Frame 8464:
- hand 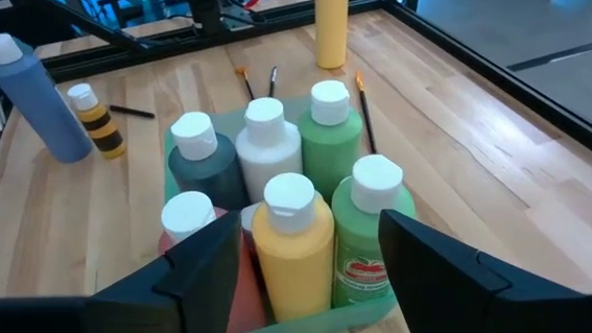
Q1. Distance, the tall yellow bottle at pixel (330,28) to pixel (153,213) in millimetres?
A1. Roughly 371 mm.

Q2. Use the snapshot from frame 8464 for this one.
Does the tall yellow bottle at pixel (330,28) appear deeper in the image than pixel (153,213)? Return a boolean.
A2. True

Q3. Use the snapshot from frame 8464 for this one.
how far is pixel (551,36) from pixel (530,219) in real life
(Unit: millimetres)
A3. Roughly 2591 mm.

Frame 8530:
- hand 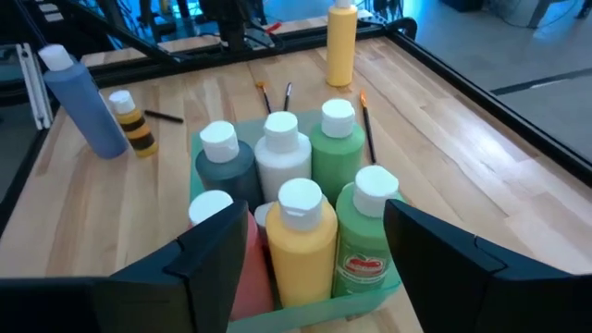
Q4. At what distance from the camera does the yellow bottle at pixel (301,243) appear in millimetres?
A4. Roughly 191 mm.

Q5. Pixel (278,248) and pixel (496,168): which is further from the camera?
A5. Pixel (496,168).

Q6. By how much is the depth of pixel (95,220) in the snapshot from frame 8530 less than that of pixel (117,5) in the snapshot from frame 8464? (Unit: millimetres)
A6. 2185 mm.

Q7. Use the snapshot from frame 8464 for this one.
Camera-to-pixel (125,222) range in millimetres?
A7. Roughly 376 mm.

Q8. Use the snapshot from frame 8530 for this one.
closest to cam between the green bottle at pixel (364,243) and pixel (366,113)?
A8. The green bottle at pixel (364,243).

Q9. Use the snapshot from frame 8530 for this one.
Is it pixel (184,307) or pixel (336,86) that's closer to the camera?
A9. Pixel (184,307).

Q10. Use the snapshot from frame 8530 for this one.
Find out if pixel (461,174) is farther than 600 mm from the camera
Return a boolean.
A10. False

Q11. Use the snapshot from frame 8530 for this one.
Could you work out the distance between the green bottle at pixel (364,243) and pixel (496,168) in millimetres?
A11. Roughly 318 mm.

